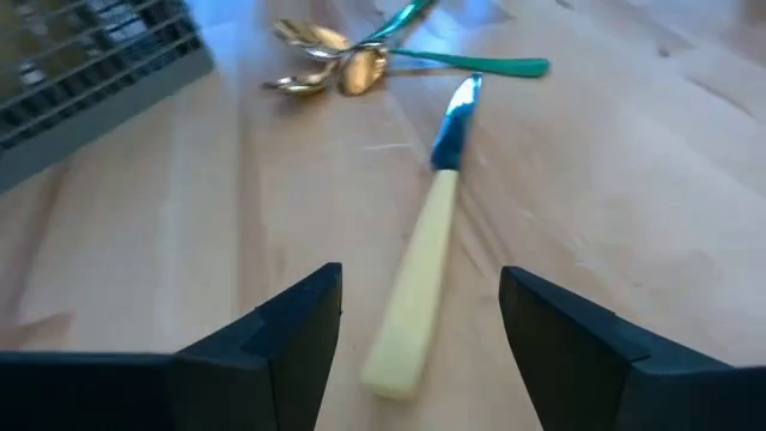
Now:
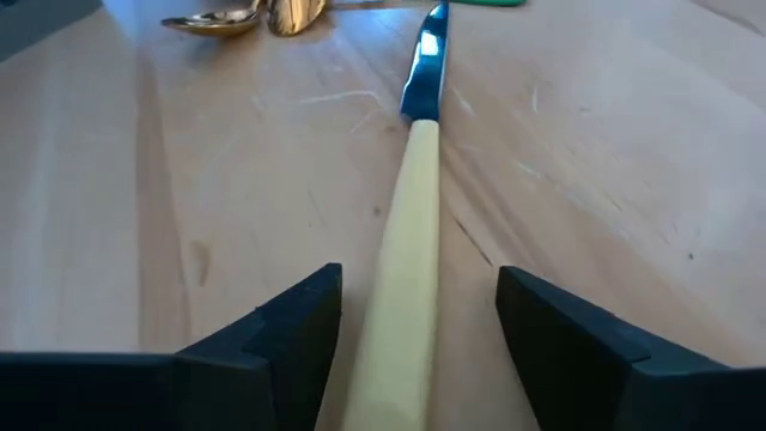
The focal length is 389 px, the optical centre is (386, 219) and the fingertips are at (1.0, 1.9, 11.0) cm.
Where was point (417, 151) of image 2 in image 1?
[437, 192]
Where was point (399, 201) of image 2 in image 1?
[420, 230]
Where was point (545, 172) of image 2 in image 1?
[538, 216]
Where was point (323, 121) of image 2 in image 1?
[372, 165]
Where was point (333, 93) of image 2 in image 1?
[381, 144]
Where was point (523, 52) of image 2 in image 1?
[537, 117]
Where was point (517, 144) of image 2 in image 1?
[520, 193]
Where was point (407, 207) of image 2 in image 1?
[426, 235]
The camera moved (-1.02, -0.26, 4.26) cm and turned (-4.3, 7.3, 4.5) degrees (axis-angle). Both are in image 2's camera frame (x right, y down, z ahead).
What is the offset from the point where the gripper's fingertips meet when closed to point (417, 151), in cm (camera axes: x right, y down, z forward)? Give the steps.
In image 1: (437, 192)
Lens distortion: small
Corrected for the turn = (437, 192) rotated by (4.3, -7.3, -4.5) degrees = (384, 161)
Parallax in x = 384 - 417 = -33 px
Pixels from centre = 384 - 386 = -2 px
Depth = (focal length * move right - pixels from centre * move ahead) / parallax = (389 * (-1.02) - (-2) * 4.26) / (-33) = (-396.78 - (-8.52)) / (-33) = -388.26 / (-33) = 11.8 cm
Right of the camera = (x - centre x) * depth / focal length = (417 - 386) * 11.8 / 389 = 0.9 cm
Down from the camera = (y - centre y) * depth / focal length = (151 - 219) * 11.8 / 389 = -2.1 cm
From the fingertips = (right, down, depth) - fingertips = (0.9, -2.1, 11.8) - (1.0, 1.9, 11.0) = (-0.1, -4.0, 0.8) cm
Between the fingers? no
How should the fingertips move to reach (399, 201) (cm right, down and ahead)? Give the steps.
In image 1: (420, 230)
Lens distortion: small
Corrected for the turn = (420, 230) rotated by (4.3, -7.3, -4.5) degrees = (370, 200)
Parallax in x = 370 - 399 = -29 px
Pixels from centre = 370 - 386 = -16 px
Depth = (focal length * move right - pixels from centre * move ahead) / parallax = (389 * (-1.02) - (-16) * 4.26) / (-29) = (-396.78 - (-68.16)) / (-29) = -328.62 / (-29) = 11.3 cm
Right of the camera = (x - centre x) * depth / focal length = (399 - 386) * 11.3 / 389 = 0.4 cm
Down from the camera = (y - centre y) * depth / focal length = (201 - 219) * 11.3 / 389 = -0.5 cm
From the fingertips = (right, down, depth) - fingertips = (0.4, -0.5, 11.3) - (1.0, 1.9, 11.0) = (-0.6, -2.4, 0.3) cm
Between the fingers? no
